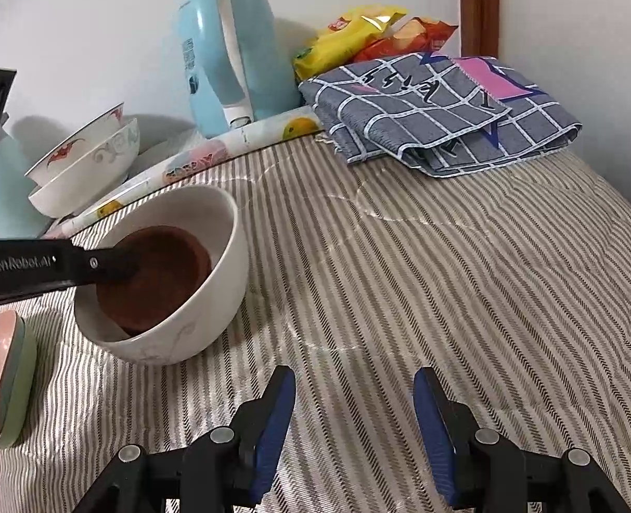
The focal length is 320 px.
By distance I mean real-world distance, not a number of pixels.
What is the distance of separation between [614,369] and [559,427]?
0.188ft

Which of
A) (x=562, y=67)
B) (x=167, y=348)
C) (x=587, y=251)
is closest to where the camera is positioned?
(x=167, y=348)

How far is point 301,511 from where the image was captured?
11.4 cm

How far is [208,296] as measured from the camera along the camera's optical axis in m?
0.145

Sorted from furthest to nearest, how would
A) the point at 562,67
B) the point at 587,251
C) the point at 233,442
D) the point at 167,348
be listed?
the point at 562,67
the point at 587,251
the point at 167,348
the point at 233,442

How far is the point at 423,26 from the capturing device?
0.309 metres

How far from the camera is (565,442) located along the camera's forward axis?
0.339 ft

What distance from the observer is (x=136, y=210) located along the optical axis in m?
0.209

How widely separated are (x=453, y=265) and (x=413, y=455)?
0.121 meters

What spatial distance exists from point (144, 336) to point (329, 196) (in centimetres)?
18.6

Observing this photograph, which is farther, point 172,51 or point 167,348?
point 172,51

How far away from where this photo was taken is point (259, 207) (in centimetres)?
27.5

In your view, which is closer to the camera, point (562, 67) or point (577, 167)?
point (577, 167)

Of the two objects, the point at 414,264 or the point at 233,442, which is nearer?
the point at 233,442

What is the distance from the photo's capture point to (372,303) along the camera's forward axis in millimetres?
187

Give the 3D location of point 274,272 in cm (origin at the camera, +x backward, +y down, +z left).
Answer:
(-21.8, 1.0, 2.8)

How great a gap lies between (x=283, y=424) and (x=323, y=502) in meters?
0.065

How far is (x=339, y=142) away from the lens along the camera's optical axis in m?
0.288

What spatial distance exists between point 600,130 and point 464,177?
0.286m

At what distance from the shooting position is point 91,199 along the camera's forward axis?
335 mm

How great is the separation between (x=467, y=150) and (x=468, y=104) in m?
0.067

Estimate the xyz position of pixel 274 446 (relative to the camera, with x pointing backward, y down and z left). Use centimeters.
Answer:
(-8.2, 5.5, 1.3)

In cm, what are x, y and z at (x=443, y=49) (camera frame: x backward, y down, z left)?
(-49.0, -41.1, -22.9)
